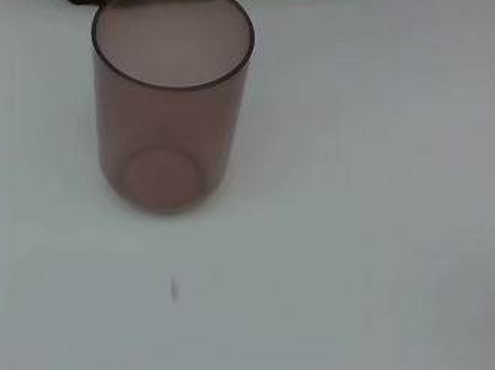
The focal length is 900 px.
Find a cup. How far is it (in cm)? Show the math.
Pixel: (172, 42)
Endpoints: (95, 95), (242, 95)
Apparent size = 242 − 95 = 147 px
Actual size ≈ 6.2 cm
Distance from the camera = focal length × actual size ÷ apparent size = 900 × 6.2 ÷ 147 = 38.0 cm
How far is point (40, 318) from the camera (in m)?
0.396
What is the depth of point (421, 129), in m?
0.477
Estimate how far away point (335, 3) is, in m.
0.534
